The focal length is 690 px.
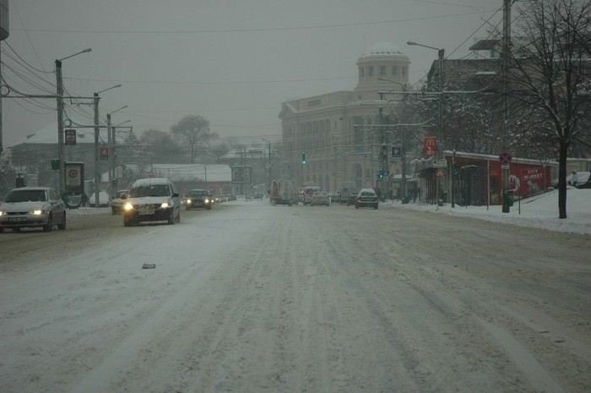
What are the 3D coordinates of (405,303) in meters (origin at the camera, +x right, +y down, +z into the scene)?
(1.33, 1.29, 8.38)

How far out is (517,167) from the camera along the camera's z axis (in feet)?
156

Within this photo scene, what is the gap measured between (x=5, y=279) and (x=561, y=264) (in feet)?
32.4

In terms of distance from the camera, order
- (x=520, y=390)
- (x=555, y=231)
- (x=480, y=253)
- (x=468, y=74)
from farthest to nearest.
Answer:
1. (x=468, y=74)
2. (x=555, y=231)
3. (x=480, y=253)
4. (x=520, y=390)

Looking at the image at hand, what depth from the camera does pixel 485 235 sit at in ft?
69.7

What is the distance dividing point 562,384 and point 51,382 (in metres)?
3.74

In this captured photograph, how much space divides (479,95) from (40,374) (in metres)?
31.7

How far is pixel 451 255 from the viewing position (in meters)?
14.4

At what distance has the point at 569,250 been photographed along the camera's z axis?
16.3m

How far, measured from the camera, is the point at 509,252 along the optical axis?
1549 centimetres

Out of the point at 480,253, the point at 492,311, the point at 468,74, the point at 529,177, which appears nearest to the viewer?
the point at 492,311

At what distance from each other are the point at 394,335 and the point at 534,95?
79.4ft

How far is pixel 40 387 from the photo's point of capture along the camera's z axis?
498 cm

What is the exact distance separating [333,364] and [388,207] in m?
57.7

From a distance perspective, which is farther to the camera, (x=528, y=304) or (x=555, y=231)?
(x=555, y=231)

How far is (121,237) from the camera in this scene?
20.7 metres

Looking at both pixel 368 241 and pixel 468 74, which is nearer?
pixel 368 241

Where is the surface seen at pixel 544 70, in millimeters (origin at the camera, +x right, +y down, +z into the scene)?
(10281, -5184, 28609)

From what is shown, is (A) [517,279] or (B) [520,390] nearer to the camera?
(B) [520,390]

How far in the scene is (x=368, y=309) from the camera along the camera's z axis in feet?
26.2

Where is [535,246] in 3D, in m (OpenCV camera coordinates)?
(6.00, 1.24, 17.34)

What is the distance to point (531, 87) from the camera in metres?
28.4

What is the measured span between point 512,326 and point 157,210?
2155cm
